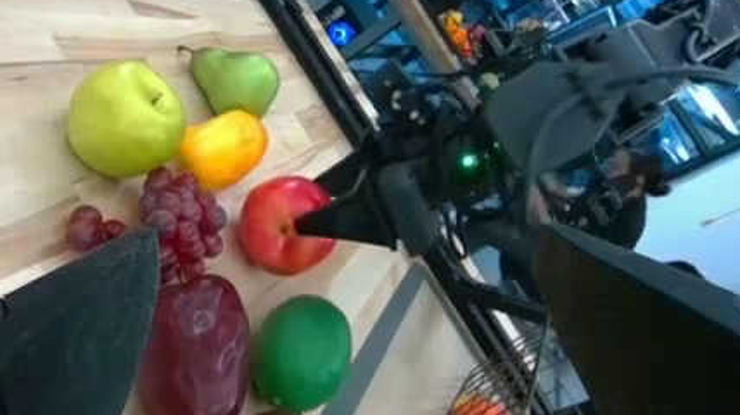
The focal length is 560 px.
### If the photo is cropped starting at the upper edge, would the red fruit located at (x=287, y=197) be removed before the green apple located at (x=127, y=114)?
no

### With depth measured from the camera, does `depth(the green apple located at (x=127, y=114)) < depth(the green pear located at (x=234, y=73))` hold?
yes

### Which of the red fruit located at (x=287, y=197) or the green apple located at (x=127, y=114) would come nearer the other if slid rightward in the camera's view?
the green apple

### If the red fruit located at (x=287, y=197) were pulled directly toward the green apple located at (x=127, y=114), would it move to the right or left in the image?
left

### Dragging the green pear located at (x=234, y=73) to the right in the image: toward the centre or away from the centre?
toward the centre

### Moving at the same steady speed straight from the camera, which could the gripper reach last, the green pear located at (x=234, y=73) or the green apple located at (x=127, y=114)?
the green pear

